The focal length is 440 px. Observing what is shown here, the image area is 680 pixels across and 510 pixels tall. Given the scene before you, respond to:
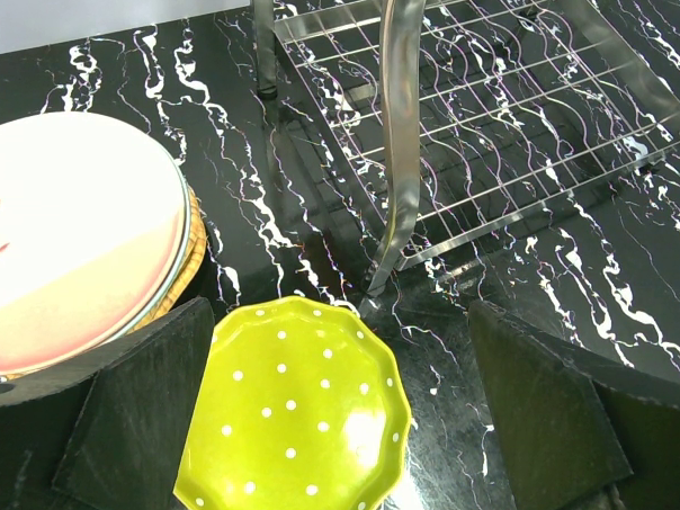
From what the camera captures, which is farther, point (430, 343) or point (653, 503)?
point (430, 343)

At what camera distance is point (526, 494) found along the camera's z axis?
105 millimetres

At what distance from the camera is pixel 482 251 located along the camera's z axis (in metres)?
0.447

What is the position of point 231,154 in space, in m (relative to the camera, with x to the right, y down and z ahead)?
(-0.114, -0.105, 0.464)

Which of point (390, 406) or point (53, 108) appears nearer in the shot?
point (390, 406)

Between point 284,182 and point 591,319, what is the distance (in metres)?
0.339

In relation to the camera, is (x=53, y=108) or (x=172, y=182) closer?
(x=172, y=182)

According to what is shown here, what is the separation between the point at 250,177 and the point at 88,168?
0.154 metres

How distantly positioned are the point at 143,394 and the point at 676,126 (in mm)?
571

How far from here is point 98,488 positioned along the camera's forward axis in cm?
8.1

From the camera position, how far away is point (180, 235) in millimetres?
320

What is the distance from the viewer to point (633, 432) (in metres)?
0.066

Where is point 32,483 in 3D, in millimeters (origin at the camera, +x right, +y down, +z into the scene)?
(-46, 34, 66)

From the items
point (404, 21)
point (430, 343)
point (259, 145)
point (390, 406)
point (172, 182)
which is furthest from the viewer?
point (259, 145)

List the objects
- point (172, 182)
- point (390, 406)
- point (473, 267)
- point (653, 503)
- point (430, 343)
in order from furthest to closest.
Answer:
point (473, 267) → point (430, 343) → point (390, 406) → point (172, 182) → point (653, 503)

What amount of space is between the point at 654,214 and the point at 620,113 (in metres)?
0.144

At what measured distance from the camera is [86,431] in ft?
0.254

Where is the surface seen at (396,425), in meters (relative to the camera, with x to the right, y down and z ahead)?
(0.047, 0.140, 0.358)

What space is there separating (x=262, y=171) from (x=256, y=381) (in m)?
0.213

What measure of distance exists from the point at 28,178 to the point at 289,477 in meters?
0.307

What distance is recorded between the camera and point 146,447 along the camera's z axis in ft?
0.330

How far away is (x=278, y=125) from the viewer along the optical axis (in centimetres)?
48.5

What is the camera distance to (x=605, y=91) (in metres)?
0.553
